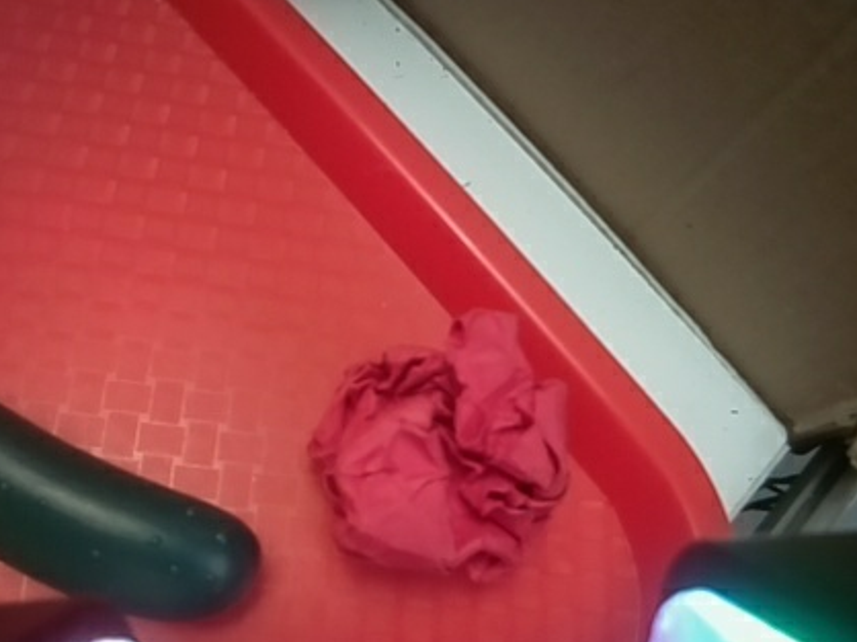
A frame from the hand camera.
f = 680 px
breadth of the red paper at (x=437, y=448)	0.048 metres
